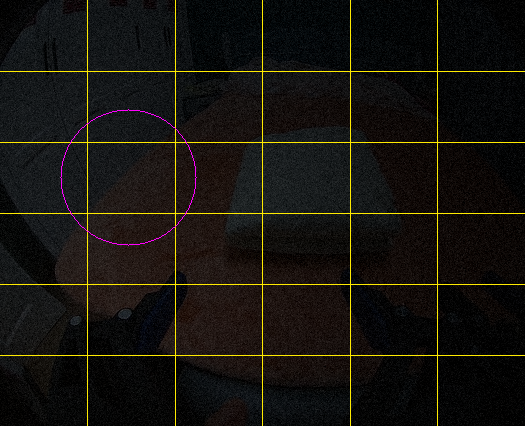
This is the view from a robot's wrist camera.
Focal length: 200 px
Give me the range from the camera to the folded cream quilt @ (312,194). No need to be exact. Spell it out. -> Two hundred sixty-seven millimetres
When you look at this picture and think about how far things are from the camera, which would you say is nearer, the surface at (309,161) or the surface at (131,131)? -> The surface at (309,161)
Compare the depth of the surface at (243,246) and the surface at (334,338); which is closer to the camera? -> The surface at (334,338)
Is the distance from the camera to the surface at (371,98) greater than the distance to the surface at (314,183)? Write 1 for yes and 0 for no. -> 1
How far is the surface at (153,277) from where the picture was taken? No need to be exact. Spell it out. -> Two hundred seventy-three millimetres
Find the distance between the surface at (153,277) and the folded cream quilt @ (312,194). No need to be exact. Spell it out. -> Two hundred seventy-two millimetres
